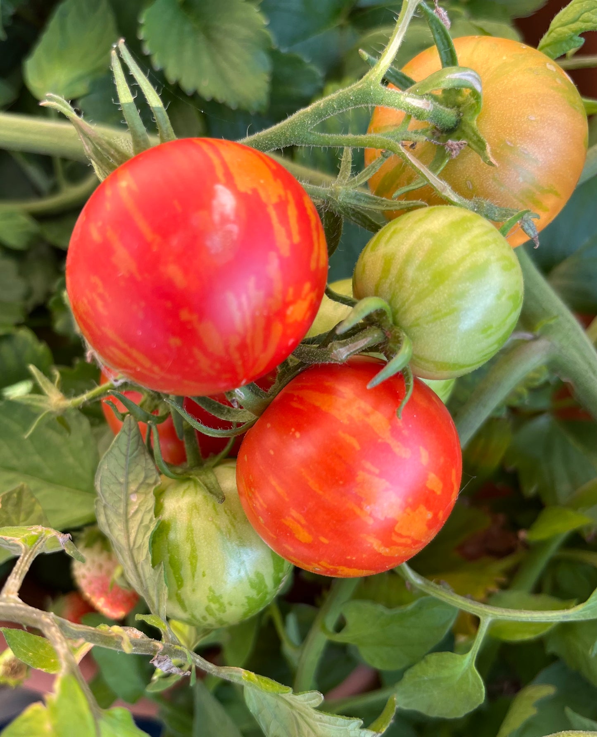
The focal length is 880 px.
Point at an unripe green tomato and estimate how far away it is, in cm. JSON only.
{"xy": [443, 286], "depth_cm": 14.9}
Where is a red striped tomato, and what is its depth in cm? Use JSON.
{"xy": [197, 267], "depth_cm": 13.8}
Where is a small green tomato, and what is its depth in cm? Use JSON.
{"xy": [212, 553], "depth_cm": 18.4}
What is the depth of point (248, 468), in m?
0.167
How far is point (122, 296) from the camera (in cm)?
13.9
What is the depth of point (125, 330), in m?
0.141
